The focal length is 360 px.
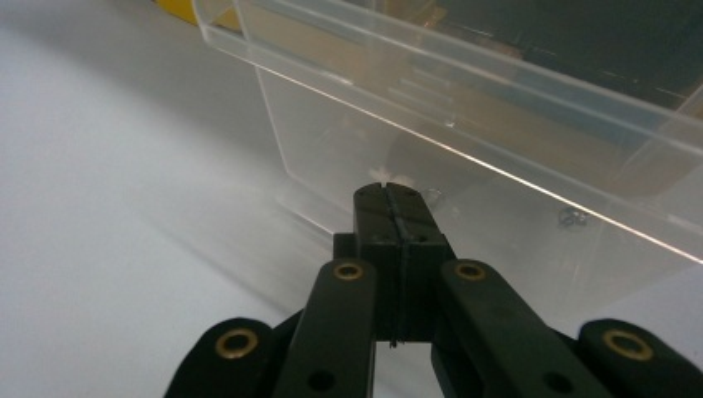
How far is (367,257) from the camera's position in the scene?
0.08 meters

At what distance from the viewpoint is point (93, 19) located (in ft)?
0.85

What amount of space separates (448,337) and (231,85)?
0.641 ft

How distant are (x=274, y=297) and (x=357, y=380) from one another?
101 mm

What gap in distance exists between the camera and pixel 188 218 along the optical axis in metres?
0.16

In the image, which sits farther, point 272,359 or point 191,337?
point 191,337

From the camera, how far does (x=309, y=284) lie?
146mm

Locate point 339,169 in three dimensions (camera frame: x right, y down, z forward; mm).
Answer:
(-6, -14, 179)

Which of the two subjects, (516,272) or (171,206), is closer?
(516,272)

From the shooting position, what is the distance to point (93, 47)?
24.0cm

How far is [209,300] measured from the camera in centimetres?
14.2

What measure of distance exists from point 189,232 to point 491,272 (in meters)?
0.13

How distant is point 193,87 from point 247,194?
92 millimetres

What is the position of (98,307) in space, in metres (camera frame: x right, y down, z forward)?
(-0.099, 0.043, 0.141)

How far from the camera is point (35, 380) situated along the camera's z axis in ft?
0.41

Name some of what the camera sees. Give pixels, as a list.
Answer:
- clear drawer (465, 125)

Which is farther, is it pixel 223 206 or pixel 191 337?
pixel 223 206

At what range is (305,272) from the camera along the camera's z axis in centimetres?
14.9
